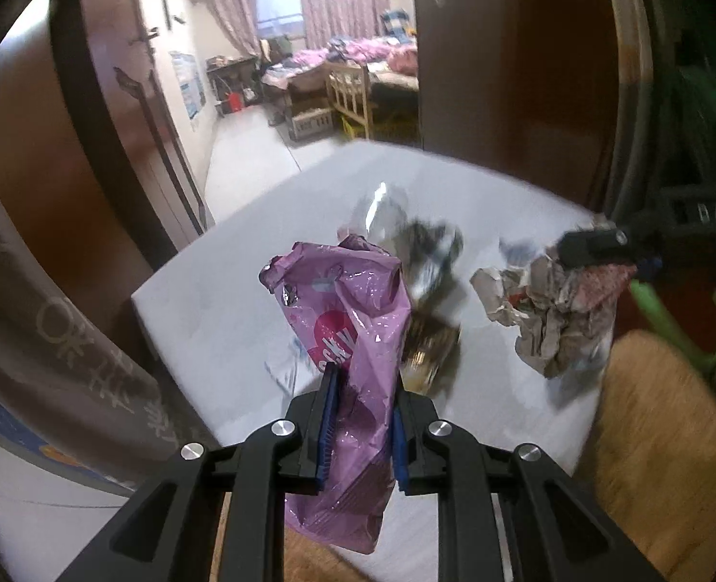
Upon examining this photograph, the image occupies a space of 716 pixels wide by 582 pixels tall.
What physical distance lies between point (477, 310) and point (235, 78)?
4.205 m

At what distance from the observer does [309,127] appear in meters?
1.764

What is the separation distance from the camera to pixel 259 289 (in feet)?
1.074

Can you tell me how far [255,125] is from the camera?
237.8 centimetres

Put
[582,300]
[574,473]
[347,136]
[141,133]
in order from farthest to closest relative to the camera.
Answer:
[347,136] → [141,133] → [574,473] → [582,300]

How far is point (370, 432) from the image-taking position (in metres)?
0.097

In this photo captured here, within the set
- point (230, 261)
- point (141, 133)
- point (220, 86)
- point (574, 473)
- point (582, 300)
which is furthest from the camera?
point (220, 86)

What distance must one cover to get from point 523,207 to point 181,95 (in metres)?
2.081

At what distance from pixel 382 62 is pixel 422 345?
238.9cm

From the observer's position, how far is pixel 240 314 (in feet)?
1.003

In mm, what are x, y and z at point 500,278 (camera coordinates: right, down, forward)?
(91, -9, 174)

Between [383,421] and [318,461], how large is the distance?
1.27 inches

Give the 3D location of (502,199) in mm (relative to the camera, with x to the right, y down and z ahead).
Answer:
(221, -142, 402)

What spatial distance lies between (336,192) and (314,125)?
1654 millimetres

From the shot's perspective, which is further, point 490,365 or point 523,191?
point 523,191

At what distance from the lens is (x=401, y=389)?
0.329ft

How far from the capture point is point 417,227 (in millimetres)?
276

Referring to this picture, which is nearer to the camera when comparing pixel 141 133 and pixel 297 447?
pixel 297 447

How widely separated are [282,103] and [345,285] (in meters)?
2.389

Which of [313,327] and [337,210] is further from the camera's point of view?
[337,210]

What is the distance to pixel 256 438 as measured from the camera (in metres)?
0.072

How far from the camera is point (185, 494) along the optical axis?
47 mm

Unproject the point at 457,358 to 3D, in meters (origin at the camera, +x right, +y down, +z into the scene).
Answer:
(0.087, 0.059, 0.246)
